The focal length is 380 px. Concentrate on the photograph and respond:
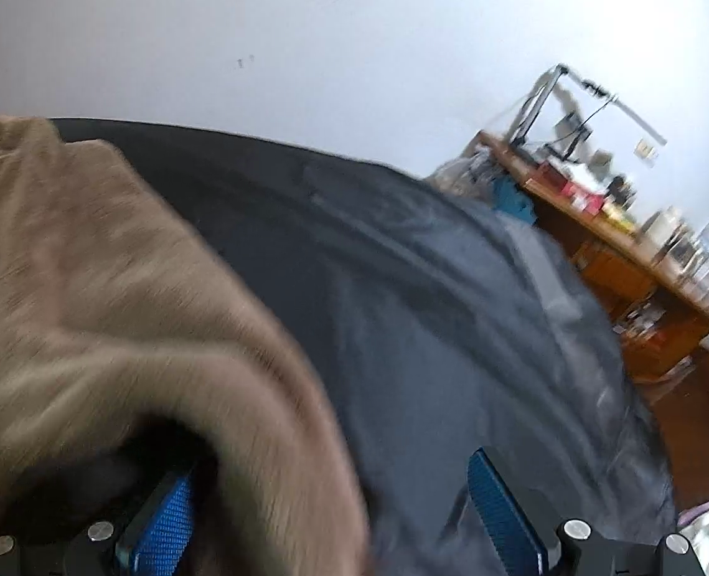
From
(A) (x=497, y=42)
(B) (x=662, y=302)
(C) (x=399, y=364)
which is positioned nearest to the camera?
(C) (x=399, y=364)

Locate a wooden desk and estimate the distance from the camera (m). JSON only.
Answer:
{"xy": [634, 257], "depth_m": 1.247}

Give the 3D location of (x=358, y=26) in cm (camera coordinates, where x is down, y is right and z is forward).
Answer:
(-94.5, 2.1, 115.0)

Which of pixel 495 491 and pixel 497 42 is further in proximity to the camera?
pixel 497 42

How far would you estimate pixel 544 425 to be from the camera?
211mm

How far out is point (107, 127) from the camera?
301 millimetres

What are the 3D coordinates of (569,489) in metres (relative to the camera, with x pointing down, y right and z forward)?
(0.115, 0.131, 0.181)

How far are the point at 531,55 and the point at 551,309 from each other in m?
1.394

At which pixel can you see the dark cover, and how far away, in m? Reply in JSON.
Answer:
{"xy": [460, 313], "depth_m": 0.259}

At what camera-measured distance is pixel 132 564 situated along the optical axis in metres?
0.054

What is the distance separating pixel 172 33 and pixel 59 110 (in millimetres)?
611

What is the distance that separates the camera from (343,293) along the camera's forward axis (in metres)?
0.231

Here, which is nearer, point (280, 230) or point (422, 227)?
point (280, 230)

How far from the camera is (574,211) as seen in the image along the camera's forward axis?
1173mm

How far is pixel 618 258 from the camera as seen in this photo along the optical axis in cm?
124.3

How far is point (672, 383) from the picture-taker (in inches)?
75.62

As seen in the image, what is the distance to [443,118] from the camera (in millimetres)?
1411

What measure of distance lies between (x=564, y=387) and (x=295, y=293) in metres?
0.200

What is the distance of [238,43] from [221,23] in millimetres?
103
